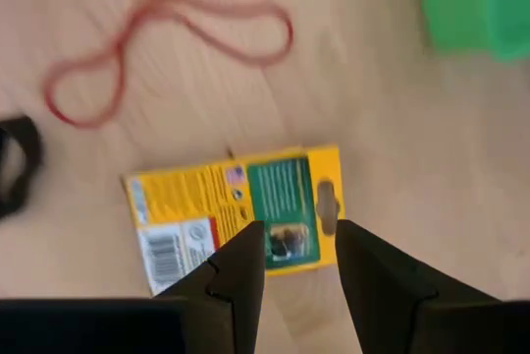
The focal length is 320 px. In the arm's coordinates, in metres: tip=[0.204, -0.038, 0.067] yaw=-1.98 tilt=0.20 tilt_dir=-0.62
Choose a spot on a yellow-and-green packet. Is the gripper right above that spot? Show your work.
Yellow-and-green packet: pixel (238, 216)
Going straight down, the gripper lands at: (282, 190)
Error right in the image ~ -0.025 m
Error up in the image ~ -0.014 m
Image right, in the arm's axes = (cos(yaw), sin(yaw)) = (cos(-1.98), sin(-1.98)) = (-0.398, -0.917)
Image up, in the arm's axes = (-sin(yaw), cos(yaw)) = (0.917, -0.398)
Move = error right * image right + error up * image up = -0.025 * (-0.398, -0.917) + (-0.014) * (0.917, -0.398) = (-0.003, 0.028) m
Target = tip + move = (0.204, -0.038) + (-0.003, 0.028) = (0.201, -0.010) m
Distance to move = sqrt((-0.003)**2 + 0.028**2) = 0.028 m
Lined up (within 0.02 m)? 0.028 >= 0.02, so no
